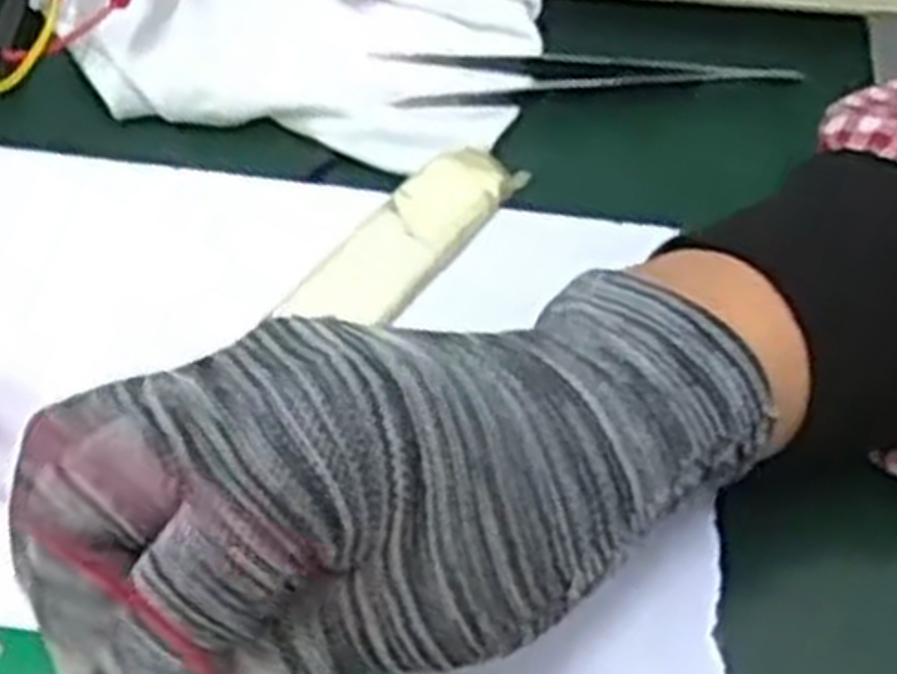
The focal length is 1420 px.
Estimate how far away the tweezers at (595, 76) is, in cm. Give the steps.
Edge pixels: (421, 68), (791, 68)
True size across the view ≈ 10.6 cm
Size in the image = 791 - 421 = 370 px
Distance from the camera = focal length · true size / size in the image = 1420 · 10.6 / 370 = 40.7 cm
